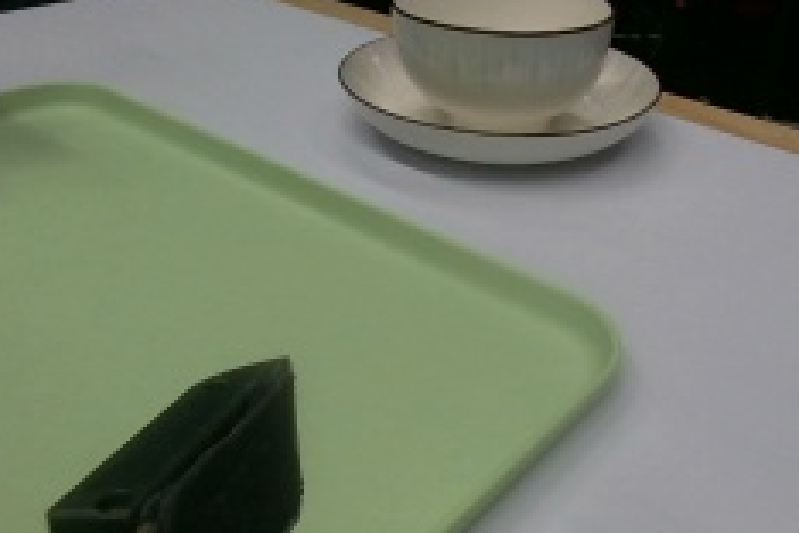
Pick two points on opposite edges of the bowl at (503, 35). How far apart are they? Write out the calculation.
Real size ≈ 10.2 cm
Edges: (401, 52), (606, 52)
Size in the image = 606 - 401 = 205 px
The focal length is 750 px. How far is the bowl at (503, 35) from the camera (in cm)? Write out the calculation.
Depth = focal length × real size / size in the image = 750 × 10.2 / 205 = 37.3 cm
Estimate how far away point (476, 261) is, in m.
0.29
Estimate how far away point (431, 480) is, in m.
0.22
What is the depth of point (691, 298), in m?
0.30
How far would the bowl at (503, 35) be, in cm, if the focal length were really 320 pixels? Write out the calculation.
Depth = focal length × real size / size in the image = 320 × 10.2 / 205 = 15.9 cm
